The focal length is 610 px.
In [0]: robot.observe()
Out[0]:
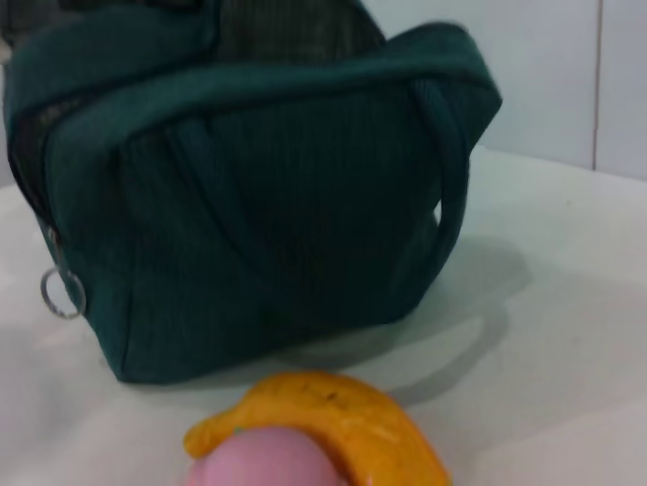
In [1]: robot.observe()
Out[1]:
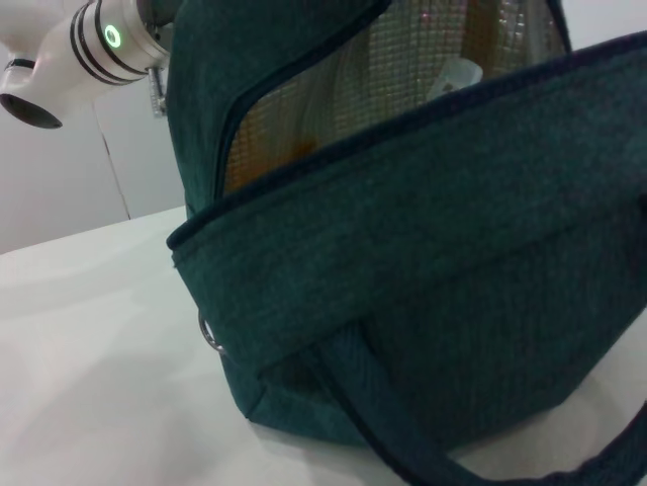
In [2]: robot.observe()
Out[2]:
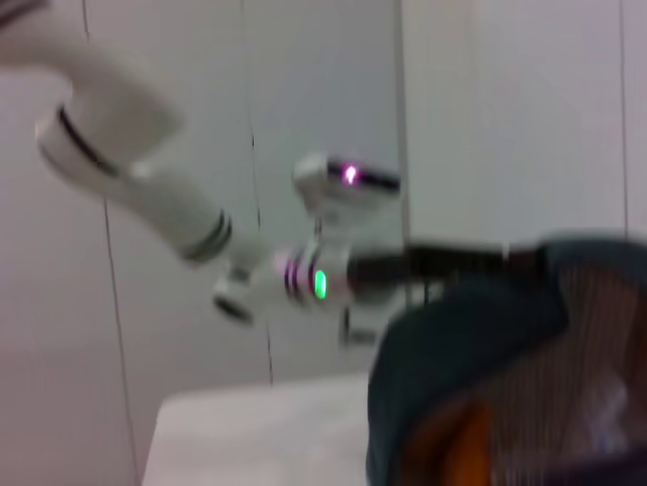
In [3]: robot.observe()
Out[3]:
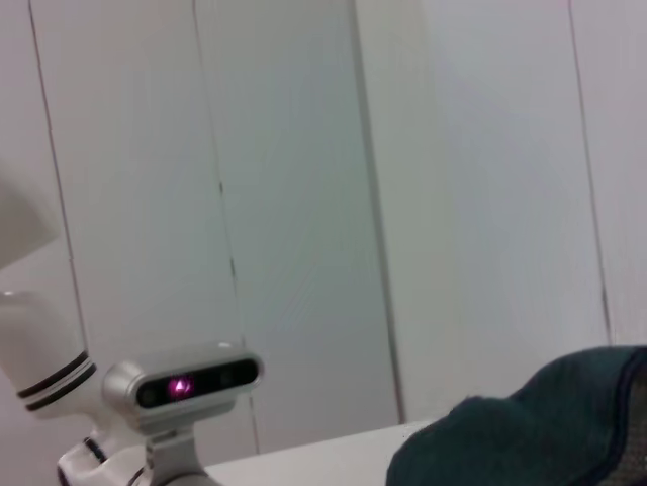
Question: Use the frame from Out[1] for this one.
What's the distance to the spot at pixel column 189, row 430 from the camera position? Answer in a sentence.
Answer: The estimated depth of the spot at pixel column 189, row 430 from the camera is 332mm.

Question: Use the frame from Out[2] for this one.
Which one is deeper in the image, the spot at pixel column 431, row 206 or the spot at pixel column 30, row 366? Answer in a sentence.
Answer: Comparing the spot at pixel column 431, row 206 and the spot at pixel column 30, row 366, the more distant object is the spot at pixel column 30, row 366.

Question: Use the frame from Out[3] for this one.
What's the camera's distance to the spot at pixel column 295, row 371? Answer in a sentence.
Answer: The distance between the camera and the spot at pixel column 295, row 371 comes out to 1349mm.

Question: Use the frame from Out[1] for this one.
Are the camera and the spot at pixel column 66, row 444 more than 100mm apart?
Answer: yes

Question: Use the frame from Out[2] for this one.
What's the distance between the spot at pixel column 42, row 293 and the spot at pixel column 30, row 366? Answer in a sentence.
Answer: The 3D distance between the spot at pixel column 42, row 293 and the spot at pixel column 30, row 366 comes to 195mm.

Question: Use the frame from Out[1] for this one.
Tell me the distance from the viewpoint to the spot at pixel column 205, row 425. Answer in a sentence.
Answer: The depth of the spot at pixel column 205, row 425 is 334mm.

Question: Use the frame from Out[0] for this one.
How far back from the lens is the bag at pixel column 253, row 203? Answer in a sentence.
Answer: Seen from the camera, the bag at pixel column 253, row 203 lies at a depth of 276mm.

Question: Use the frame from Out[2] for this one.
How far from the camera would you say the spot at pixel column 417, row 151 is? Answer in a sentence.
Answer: Judging by eye, the spot at pixel column 417, row 151 is 1256mm from the camera.

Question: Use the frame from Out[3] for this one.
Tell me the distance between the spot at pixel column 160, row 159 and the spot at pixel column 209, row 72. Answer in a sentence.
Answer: The direct distance between the spot at pixel column 160, row 159 and the spot at pixel column 209, row 72 works out to 204mm.

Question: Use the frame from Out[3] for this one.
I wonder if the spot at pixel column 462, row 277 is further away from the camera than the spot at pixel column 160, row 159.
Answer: no

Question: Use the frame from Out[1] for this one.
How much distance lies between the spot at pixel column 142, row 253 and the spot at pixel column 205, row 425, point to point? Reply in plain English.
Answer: Straight-line distance, the spot at pixel column 142, row 253 to the spot at pixel column 205, row 425: 300mm.

